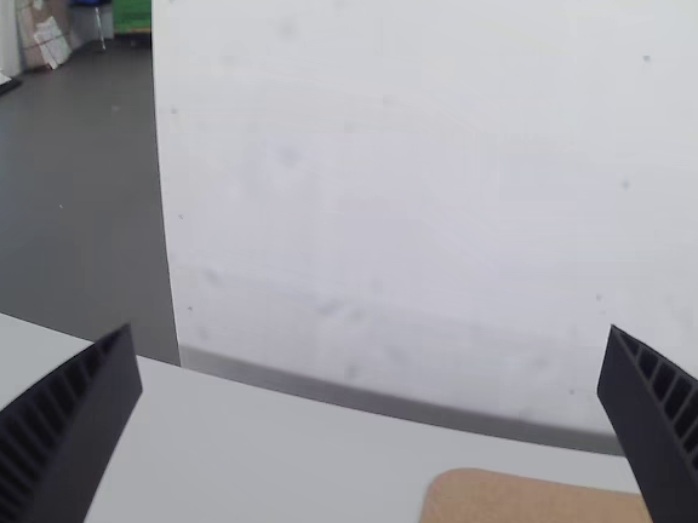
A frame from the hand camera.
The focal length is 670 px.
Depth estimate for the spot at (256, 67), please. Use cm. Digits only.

70.4

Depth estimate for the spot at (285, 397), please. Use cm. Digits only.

60.8

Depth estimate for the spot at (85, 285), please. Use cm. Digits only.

190.0

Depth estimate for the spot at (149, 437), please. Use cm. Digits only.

54.6

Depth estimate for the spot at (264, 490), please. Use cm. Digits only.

50.9

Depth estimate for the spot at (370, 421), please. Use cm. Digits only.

58.4

